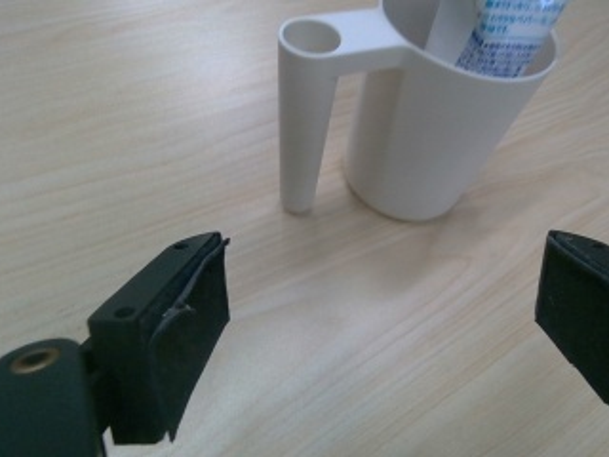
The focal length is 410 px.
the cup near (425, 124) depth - 162 mm.
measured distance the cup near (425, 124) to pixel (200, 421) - 146 mm.
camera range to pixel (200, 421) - 163 mm.
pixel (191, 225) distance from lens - 210 mm.
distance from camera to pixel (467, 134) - 162 mm.
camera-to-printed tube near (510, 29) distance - 131 mm.
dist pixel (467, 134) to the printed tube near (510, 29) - 42 mm.
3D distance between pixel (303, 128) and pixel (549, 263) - 104 mm.
